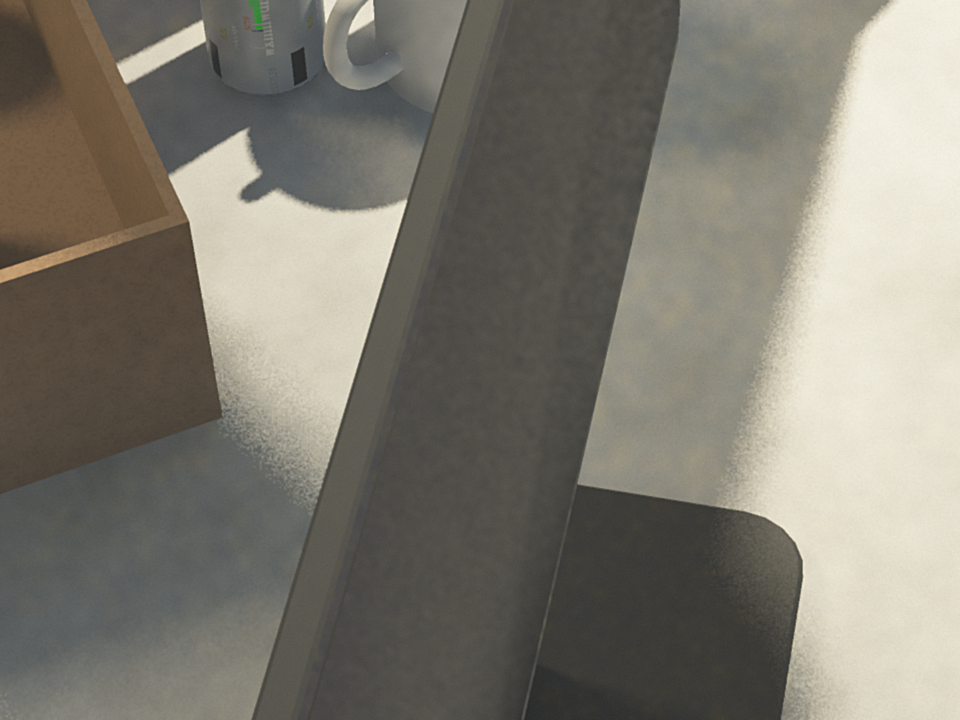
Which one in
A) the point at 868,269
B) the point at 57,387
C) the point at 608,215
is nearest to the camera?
the point at 608,215

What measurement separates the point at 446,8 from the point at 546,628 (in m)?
0.274

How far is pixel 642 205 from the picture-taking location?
1.084m

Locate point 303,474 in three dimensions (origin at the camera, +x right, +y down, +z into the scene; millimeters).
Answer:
(-69, 45, 1004)

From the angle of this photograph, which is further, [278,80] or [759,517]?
[278,80]

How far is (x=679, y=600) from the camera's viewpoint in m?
0.953

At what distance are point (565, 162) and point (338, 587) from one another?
26.1cm

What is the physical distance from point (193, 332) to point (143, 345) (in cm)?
2.0

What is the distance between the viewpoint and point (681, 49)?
44.85 inches

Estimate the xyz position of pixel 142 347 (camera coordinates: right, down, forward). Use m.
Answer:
(-0.127, -0.005, 0.969)

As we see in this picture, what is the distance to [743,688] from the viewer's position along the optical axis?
0.930 m

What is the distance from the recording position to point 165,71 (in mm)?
1137

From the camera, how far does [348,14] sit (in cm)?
105.8

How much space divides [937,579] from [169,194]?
32.1 centimetres

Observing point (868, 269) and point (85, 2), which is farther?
point (868, 269)

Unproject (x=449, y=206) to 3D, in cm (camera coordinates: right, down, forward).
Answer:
(-0.6, -3.2, 53.0)

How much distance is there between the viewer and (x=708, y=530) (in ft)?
3.189

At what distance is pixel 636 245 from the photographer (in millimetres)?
1071

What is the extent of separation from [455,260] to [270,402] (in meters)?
0.487

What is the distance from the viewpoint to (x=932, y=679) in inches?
37.10

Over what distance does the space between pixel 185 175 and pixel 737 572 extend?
1.006ft

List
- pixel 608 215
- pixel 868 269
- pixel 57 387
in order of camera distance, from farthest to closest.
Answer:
pixel 868 269 → pixel 57 387 → pixel 608 215
